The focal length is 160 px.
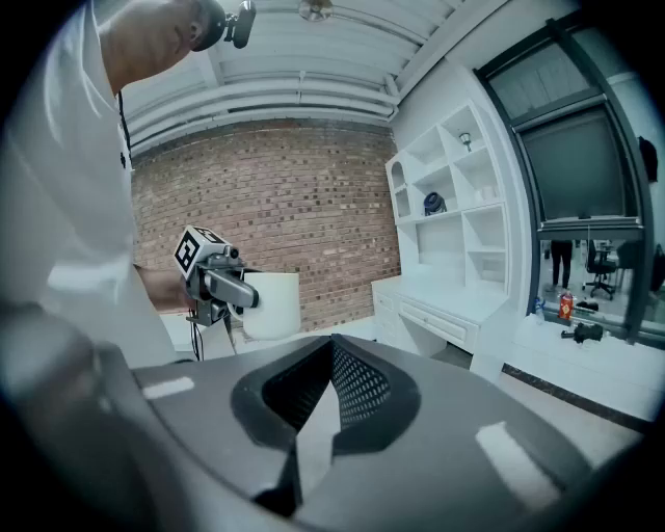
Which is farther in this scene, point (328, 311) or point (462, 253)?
point (328, 311)

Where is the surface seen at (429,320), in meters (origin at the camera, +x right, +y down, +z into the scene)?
(0.546, 0.335, 0.771)

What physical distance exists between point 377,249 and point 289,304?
150.2 cm

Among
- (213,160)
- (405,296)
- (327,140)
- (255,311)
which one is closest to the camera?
(255,311)

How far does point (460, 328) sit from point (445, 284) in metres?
0.53

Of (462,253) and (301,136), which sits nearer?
(462,253)

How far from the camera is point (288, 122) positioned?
128.5 cm

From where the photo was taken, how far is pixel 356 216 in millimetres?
1515

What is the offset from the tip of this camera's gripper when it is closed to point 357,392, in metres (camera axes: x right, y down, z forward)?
(0.021, 0.020, -0.035)

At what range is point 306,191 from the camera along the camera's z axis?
1374 mm

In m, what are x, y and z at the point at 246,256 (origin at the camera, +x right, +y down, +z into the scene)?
(-0.749, -0.044, 1.272)

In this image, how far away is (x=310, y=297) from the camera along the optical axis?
56.36 inches

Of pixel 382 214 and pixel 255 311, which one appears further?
pixel 382 214

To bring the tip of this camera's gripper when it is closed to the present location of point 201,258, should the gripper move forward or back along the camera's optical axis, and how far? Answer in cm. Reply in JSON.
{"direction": "forward", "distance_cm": 8.0}

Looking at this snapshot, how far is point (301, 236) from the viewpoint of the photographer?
4.554ft

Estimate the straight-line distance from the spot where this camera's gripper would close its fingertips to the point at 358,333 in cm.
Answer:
157.8

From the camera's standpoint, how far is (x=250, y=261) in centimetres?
128.4

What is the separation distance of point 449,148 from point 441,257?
36.51 inches

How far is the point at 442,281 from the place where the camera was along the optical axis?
110.1cm

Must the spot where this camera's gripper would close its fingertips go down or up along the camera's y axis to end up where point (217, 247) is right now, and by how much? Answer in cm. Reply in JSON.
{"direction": "up", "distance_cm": 7.4}

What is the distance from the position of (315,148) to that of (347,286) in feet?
4.67

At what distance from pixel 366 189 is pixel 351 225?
1.414 feet

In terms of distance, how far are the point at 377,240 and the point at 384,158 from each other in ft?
3.22

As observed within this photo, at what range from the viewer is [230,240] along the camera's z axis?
1228 mm

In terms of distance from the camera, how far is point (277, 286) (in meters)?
0.18

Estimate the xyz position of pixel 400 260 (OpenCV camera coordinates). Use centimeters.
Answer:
(69.0, -0.9, 152.0)

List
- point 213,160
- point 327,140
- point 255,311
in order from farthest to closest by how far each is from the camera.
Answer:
point 327,140 → point 213,160 → point 255,311
